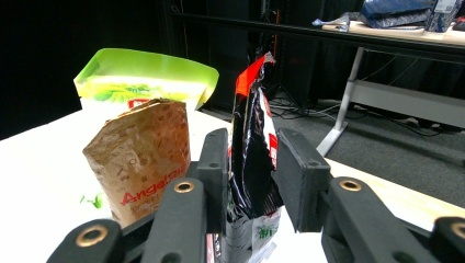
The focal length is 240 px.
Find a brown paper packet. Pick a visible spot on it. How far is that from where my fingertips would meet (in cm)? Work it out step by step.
Where the fingertips would meet: at (251, 145), depth ≈ 11.2 cm
Brown paper packet: at (136, 152), depth ≈ 19.0 cm
Ahead = object depth - fingertip depth = 19.0 - 11.2 = 7.8 cm
Right of the fingertips ≈ -8.5 cm
Down from the fingertips ≈ 1.1 cm
Distance = sqrt(ahead^2 + right^2 + down^2) = sqrt(7.8^2 + (-8.5)^2 + 1.1^2) = 11.6 cm
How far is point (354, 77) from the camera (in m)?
1.425
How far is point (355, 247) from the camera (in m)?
0.053
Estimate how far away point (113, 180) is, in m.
0.189
